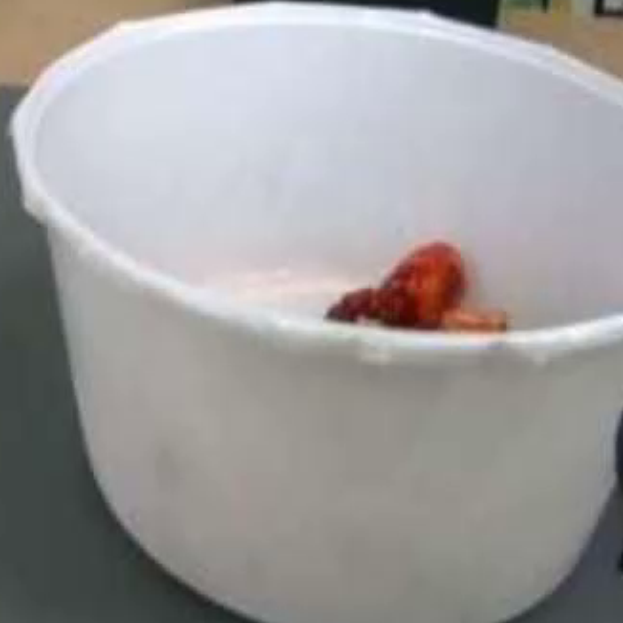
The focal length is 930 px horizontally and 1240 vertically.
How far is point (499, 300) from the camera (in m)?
0.381
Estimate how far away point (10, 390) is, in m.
0.381
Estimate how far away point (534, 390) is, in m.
0.240
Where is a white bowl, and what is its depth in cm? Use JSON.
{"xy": [367, 486], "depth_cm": 25.6}
